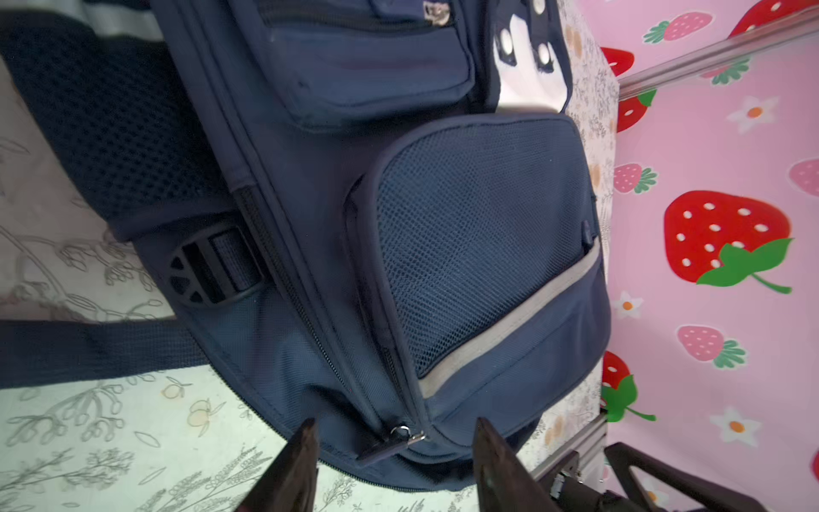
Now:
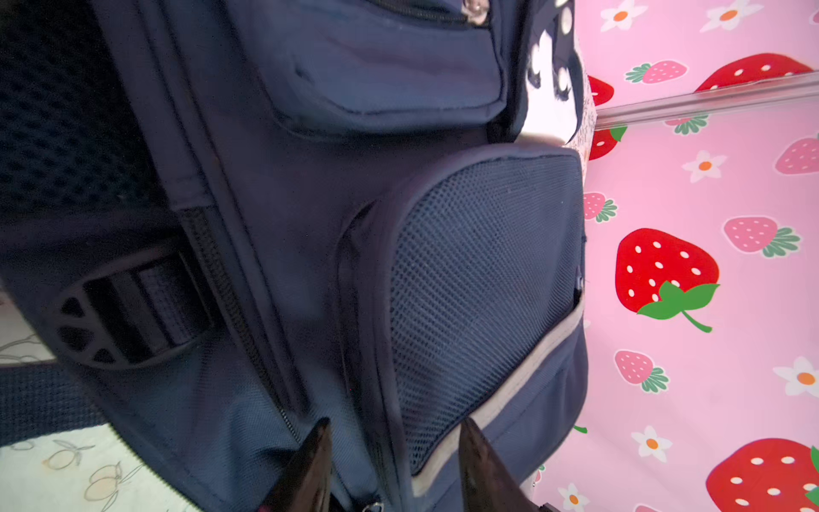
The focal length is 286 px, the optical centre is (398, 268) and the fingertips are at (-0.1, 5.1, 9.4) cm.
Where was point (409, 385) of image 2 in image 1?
[408, 308]
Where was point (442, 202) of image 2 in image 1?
[413, 158]
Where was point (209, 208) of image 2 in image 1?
[253, 186]
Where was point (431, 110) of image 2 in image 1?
[405, 96]
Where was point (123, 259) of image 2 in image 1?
[204, 230]
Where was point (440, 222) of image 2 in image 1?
[414, 176]
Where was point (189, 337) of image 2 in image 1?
[248, 285]
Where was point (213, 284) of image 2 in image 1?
[260, 243]
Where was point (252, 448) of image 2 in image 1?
[300, 378]
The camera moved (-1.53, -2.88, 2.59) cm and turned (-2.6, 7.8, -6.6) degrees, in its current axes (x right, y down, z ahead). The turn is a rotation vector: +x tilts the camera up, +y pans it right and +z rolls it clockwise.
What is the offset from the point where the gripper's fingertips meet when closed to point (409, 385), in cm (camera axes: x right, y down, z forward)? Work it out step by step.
Match in image 1: (408, 308)
Lens distortion: small
Corrected for the turn = (408, 308) rotated by (2.6, -7.8, 6.6) degrees = (365, 294)
Parallax in y = 294 - 385 = -91 px
Pixels from centre = 294 - 268 = 26 px
Depth = (focal length * move down - pixels from centre * move ahead) / parallax = (286 * (-2.88) - 26 * 2.59) / (-91) = (-823.68 - 67.34) / (-91) = -891.02 / (-91) = 9.8 cm
Right of the camera: about 0.4 cm
Down from the camera: about 3.7 cm
Offset = (right, down, depth) - fingertips = (0.4, 3.7, 9.8) - (-0.1, 5.1, 9.4) = (0.5, -1.4, 0.4) cm
Is that point where the fingertips would close? maybe
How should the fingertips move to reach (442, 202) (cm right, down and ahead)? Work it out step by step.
Match in image 1: (413, 158)
Lens distortion: small
Corrected for the turn = (413, 158) rotated by (2.6, -7.8, 6.6) degrees = (388, 143)
Parallax in y = 143 - 202 = -59 px
Pixels from centre = 143 - 268 = -125 px
Depth = (focal length * move down - pixels from centre * move ahead) / parallax = (286 * (-2.88) - (-125) * 2.59) / (-59) = (-823.68 - (-323.75)) / (-59) = -499.93 / (-59) = 8.5 cm
Right of the camera: about 1.3 cm
Down from the camera: about -1.8 cm
Offset = (right, down, depth) - fingertips = (1.3, -1.8, 8.5) - (-0.1, 5.1, 9.4) = (1.4, -6.9, -0.9) cm
Is that point where the fingertips would close? no
